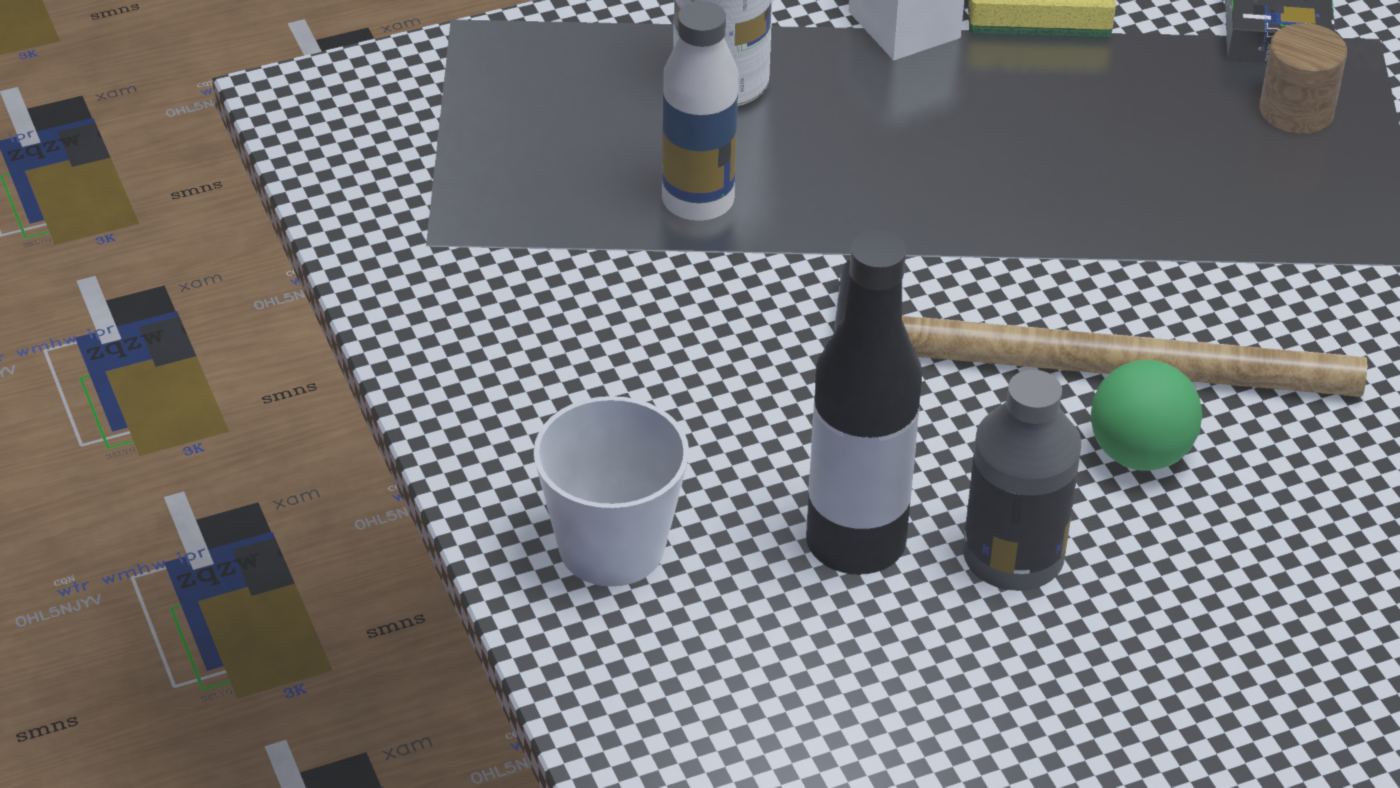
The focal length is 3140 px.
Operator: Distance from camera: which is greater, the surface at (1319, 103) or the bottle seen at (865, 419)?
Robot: surface at (1319, 103)
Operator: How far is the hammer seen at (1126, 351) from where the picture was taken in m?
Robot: 1.95
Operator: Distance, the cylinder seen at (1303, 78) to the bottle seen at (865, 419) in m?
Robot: 0.52
